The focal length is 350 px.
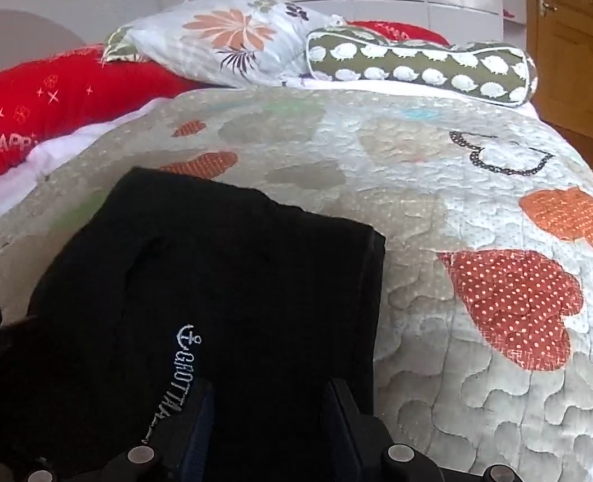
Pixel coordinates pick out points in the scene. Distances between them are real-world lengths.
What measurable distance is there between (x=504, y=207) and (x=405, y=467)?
223 mm

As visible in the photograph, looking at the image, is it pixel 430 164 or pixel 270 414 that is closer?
pixel 270 414

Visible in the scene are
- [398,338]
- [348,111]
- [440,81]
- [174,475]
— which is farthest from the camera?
[440,81]

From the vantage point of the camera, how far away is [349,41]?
54.0 centimetres

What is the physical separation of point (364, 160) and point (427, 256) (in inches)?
5.55

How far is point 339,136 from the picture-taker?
36.1 centimetres

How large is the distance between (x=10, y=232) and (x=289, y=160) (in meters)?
0.337

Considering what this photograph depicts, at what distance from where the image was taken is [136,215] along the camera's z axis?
0.178 m

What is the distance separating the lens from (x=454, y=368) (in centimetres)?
13.8

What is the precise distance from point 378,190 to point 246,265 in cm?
15.2

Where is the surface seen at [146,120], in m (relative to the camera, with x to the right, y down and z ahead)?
(-0.243, -0.212, 0.524)

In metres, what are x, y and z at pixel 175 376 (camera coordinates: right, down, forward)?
(-0.045, 0.050, 0.117)

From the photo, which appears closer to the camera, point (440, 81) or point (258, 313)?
point (258, 313)

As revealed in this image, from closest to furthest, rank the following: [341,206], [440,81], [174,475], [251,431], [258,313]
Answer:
[174,475] < [251,431] < [258,313] < [341,206] < [440,81]

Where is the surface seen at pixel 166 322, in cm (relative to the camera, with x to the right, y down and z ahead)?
(-5.3, 3.2, 13.2)

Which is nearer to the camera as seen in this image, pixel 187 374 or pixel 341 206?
pixel 187 374

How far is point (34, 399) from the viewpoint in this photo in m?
0.111

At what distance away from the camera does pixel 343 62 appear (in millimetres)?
551

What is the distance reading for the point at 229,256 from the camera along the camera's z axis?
15.1cm

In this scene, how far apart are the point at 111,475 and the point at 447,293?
172 millimetres

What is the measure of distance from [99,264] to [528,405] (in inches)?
8.57

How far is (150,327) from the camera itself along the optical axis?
0.429 ft

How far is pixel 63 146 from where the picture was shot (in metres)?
0.552
